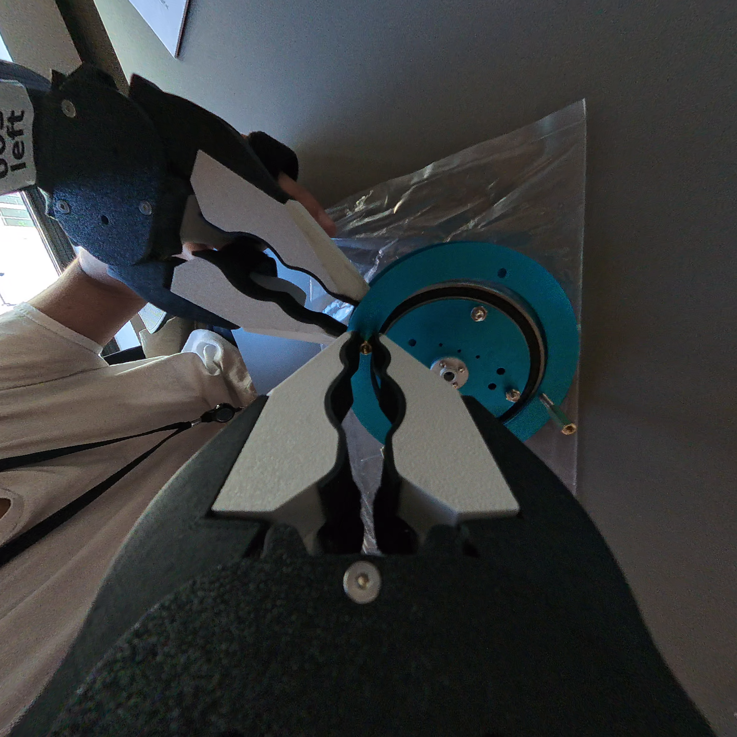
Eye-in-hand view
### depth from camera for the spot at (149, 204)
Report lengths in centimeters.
About 14 centimetres

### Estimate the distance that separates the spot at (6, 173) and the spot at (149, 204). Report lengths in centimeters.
About 5 centimetres

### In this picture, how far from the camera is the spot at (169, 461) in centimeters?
About 40 centimetres

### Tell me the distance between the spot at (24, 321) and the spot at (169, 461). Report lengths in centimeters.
About 21 centimetres

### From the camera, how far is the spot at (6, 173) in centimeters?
About 12 centimetres

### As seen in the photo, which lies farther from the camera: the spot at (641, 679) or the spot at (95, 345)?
The spot at (95, 345)

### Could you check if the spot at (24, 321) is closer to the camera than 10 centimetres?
No

